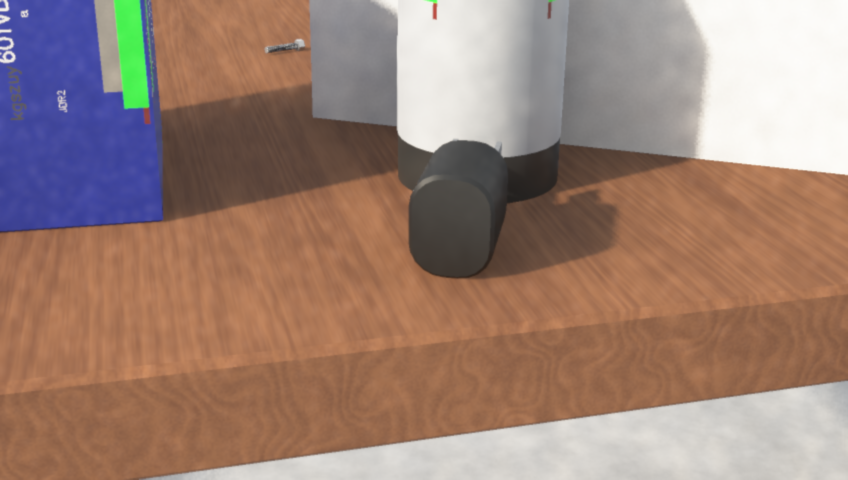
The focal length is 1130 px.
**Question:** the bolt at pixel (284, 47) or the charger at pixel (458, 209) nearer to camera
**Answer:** I'd say the charger.

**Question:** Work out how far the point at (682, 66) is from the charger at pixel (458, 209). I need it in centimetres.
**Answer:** About 12.5 centimeters apart.

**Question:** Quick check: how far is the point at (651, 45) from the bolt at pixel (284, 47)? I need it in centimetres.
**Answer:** I get 19.0 centimeters.

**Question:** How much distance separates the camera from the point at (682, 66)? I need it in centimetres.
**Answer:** The camera is 37.2 centimeters from the point at (682, 66).

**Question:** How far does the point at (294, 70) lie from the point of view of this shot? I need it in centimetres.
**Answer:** Maybe 47.8 centimeters.

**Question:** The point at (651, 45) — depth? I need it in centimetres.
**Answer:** Roughly 37.2 centimeters.

